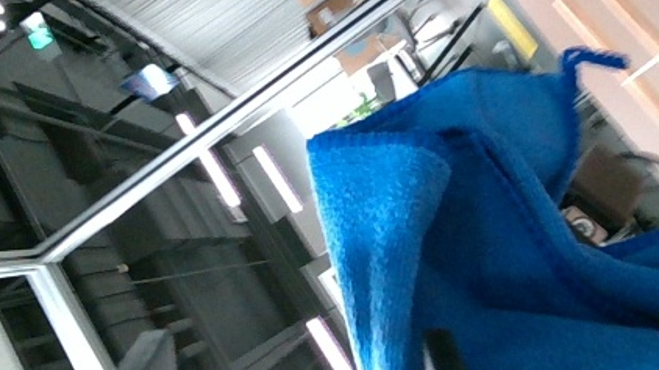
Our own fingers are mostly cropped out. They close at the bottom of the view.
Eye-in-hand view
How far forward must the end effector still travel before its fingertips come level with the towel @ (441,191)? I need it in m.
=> Approx. 0.008 metres.
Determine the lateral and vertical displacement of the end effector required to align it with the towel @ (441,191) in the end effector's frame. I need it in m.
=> 0.040 metres to the right, 0.044 metres up.
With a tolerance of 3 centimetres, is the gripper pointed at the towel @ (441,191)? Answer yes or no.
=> No.
